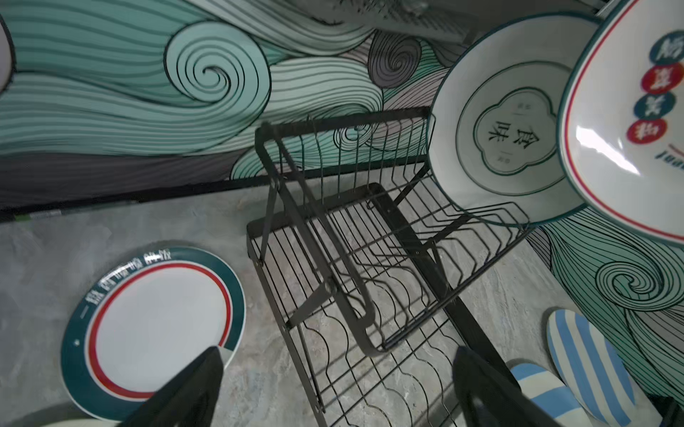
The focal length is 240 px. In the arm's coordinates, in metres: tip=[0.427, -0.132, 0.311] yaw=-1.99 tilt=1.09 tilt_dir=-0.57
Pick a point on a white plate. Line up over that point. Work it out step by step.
White plate: at (621, 129)
Going straight down, the gripper lands at: (276, 382)
Error right in the picture ≈ 0.229 m
Error up in the picture ≈ 0.155 m
Picture right, in the arm's axes = (cos(yaw), sin(yaw)) = (cos(-1.99), sin(-1.99)) = (-0.407, -0.913)
Picture up, in the arm's axes = (-sin(yaw), cos(yaw)) = (0.913, -0.407)
Move = error right × picture right + error up × picture up = 0.229 × (-0.407, -0.913) + 0.155 × (0.913, -0.407) = (0.048, -0.272) m
Goal = tip + move = (0.427, -0.132) + (0.048, -0.272) = (0.475, -0.404) m
Distance to move = √(0.048² + (-0.272)²) = 0.276 m
Lined up already (within 0.02 m)? 0.276 ≥ 0.02, so no
